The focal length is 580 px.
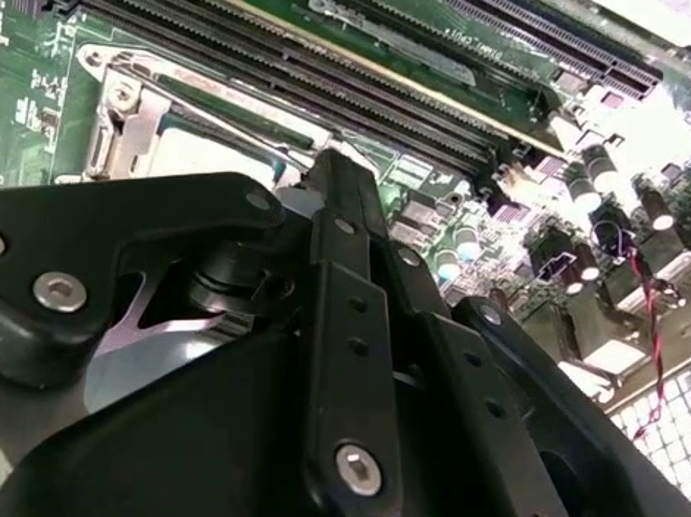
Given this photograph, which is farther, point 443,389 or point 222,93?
point 222,93

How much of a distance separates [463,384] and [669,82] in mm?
131

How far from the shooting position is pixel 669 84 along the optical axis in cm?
17.2

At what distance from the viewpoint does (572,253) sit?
0.675 feet

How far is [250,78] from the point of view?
0.170 metres

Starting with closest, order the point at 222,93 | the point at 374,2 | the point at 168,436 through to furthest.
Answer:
the point at 168,436 < the point at 374,2 < the point at 222,93

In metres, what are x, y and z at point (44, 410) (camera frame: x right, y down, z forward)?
(-0.037, 0.019, 0.070)

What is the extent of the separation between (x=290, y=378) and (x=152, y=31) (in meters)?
0.124

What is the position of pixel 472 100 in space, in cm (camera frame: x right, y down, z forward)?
(3.2, -4.0, 14.8)

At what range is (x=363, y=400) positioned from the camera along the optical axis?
3.01 inches

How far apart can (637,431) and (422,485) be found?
0.519ft

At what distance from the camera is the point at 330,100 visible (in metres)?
0.174

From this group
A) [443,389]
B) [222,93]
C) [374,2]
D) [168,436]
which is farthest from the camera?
[222,93]

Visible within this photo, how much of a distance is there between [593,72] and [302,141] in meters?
0.087

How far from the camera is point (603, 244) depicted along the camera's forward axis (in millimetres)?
197

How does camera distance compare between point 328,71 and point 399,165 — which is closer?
point 328,71

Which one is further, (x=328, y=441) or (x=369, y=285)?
(x=369, y=285)

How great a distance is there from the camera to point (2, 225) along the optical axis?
0.246 ft

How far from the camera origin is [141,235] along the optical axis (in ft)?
0.290

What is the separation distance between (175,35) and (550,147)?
0.107 metres

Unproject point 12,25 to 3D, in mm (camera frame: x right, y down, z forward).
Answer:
(-102, -71, 165)

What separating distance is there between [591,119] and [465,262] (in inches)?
2.72

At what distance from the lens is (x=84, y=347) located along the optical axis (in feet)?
0.233
